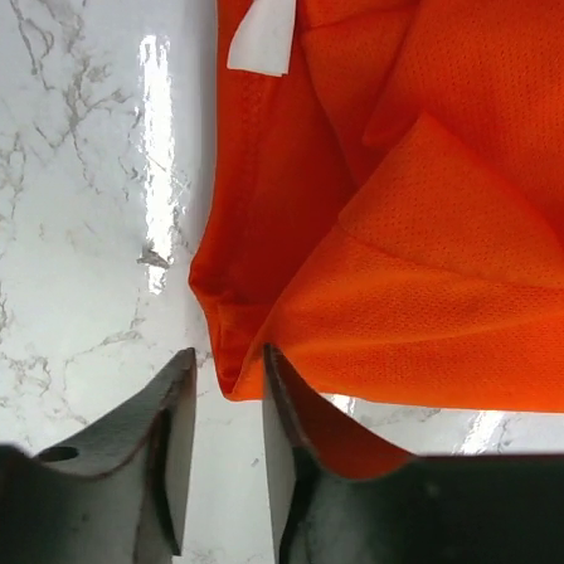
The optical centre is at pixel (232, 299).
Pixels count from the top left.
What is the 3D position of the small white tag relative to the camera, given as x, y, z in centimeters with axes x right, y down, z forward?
(0.7, -6.3, 12.5)
